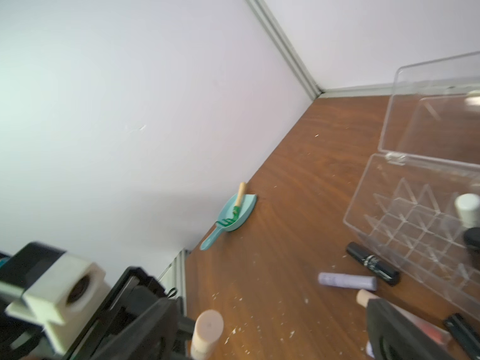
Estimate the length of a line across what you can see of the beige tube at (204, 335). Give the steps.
Real size ≈ 1.7 cm
Edge pixels: (194, 330), (217, 341)
Size in pixels = √((217 − 194)² + (341 − 330)²) = 25 px
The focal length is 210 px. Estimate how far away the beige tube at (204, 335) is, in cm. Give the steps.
Distance = focal length × real size ÷ size in pixels = 210 × 1.7 ÷ 25 = 14.3 cm
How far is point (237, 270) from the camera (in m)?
0.511
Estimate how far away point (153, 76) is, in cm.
58.3
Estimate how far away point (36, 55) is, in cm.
48.7
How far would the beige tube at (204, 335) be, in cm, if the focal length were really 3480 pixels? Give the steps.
Distance = focal length × real size ÷ size in pixels = 3480 × 1.7 ÷ 25 = 236.6 cm
